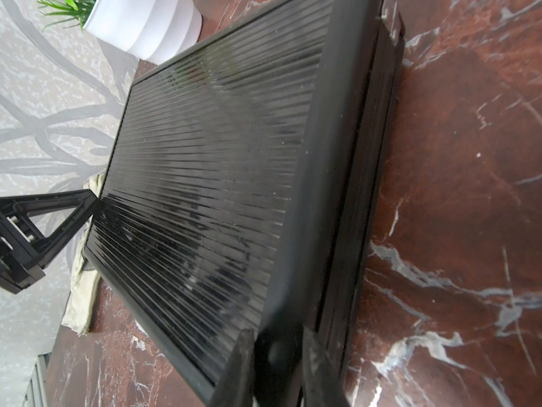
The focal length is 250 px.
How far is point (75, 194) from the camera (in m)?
0.271
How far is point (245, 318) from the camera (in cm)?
10.4
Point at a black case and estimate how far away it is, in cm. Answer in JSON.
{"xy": [228, 244], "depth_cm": 12.2}
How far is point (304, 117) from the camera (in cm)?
11.2
